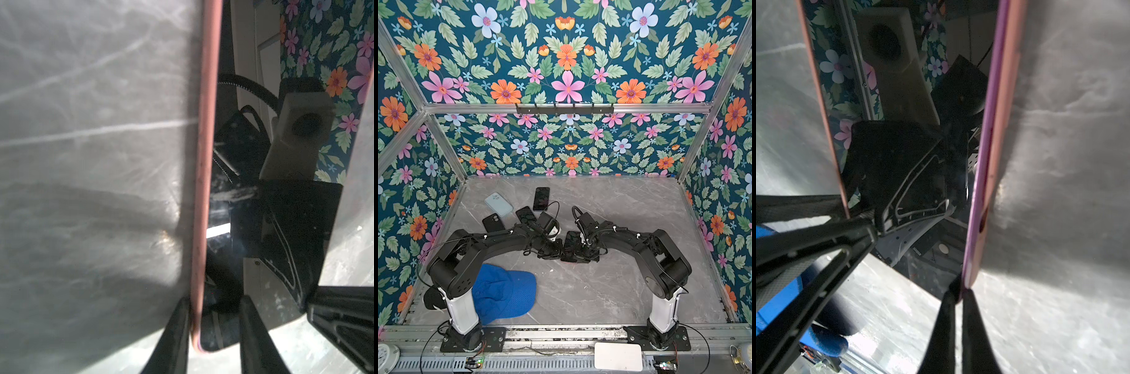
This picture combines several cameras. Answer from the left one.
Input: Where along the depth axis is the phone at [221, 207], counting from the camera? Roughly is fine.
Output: 0.08m.
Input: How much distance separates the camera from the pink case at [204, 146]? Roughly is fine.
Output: 0.07m.
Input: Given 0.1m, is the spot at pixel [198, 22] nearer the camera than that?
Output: Yes.
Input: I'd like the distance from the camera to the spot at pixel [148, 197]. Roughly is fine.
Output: 0.07m.
